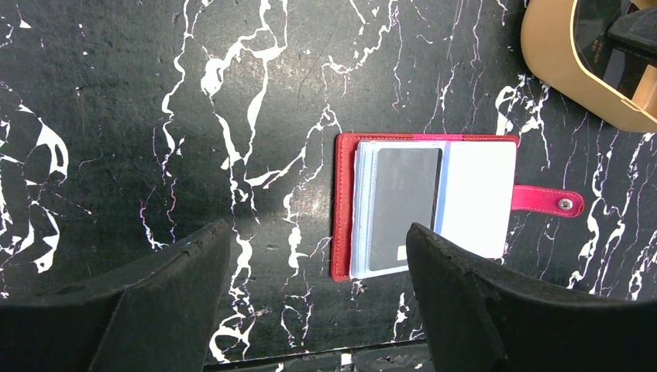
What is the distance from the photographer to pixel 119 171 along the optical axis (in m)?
0.18

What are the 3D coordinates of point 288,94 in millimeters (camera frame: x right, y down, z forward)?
(-20, -57, 203)

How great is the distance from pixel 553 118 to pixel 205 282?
304 millimetres

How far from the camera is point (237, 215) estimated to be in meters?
0.21

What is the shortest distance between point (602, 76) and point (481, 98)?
0.397ft

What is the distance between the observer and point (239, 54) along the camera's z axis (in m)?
0.19

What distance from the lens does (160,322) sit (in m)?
0.09

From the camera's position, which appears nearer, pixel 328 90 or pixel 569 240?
pixel 328 90

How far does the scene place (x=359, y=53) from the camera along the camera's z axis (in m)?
0.21

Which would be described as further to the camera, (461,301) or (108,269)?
(108,269)

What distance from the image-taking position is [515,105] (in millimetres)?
265

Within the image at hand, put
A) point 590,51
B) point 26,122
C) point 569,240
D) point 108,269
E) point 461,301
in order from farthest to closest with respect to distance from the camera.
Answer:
point 569,240, point 590,51, point 108,269, point 26,122, point 461,301

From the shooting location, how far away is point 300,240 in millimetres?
226

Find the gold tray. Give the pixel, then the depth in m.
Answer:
(558, 69), 0.230 m

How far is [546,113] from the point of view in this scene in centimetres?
27.8

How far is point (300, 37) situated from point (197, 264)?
0.482ft

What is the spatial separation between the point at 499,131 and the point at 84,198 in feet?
0.94

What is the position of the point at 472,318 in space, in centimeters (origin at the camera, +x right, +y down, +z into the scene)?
(3.8, 3.3, 8.5)
